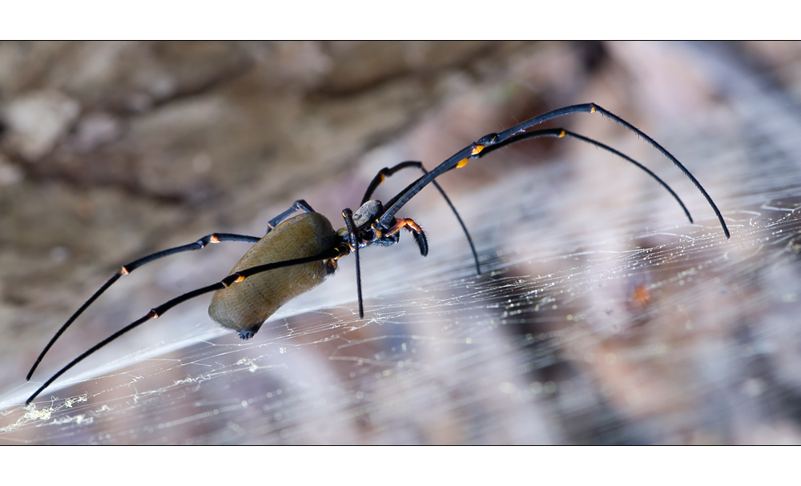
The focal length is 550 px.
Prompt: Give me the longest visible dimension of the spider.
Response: 0.135 meters.

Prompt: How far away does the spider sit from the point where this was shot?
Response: 0.115 meters.

